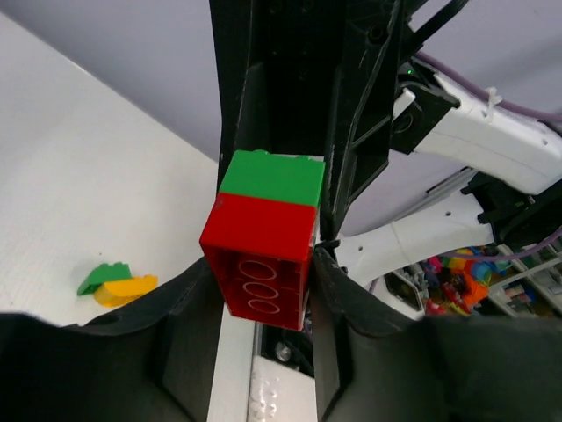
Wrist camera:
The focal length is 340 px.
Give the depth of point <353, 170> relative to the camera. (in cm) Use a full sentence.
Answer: Seen from the camera, point <353, 170> lies at a depth of 14.9 centimeters.
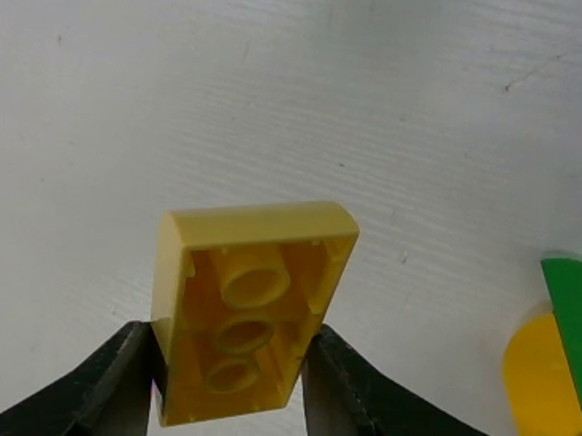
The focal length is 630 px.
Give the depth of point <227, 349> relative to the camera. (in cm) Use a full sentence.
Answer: Seen from the camera, point <227, 349> lies at a depth of 12.3 centimeters.
